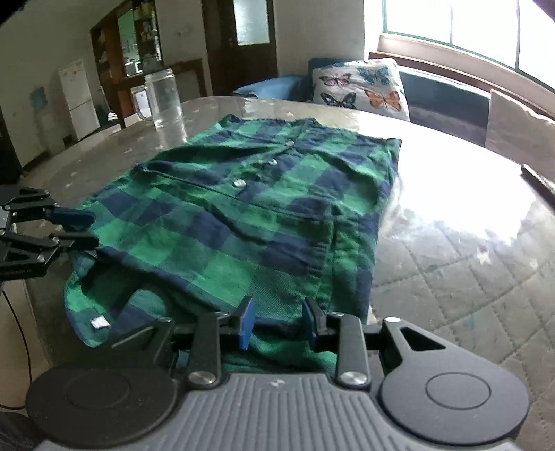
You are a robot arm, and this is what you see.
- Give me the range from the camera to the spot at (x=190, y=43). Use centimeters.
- 213.8 cm.
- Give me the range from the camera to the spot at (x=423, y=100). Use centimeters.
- 138.9 cm.
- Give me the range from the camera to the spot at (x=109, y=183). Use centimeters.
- 36.3 cm.
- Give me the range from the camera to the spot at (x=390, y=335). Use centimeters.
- 8.0 cm.
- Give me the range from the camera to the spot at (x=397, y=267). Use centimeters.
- 20.8 cm.
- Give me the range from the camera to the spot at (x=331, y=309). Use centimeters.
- 17.3 cm.
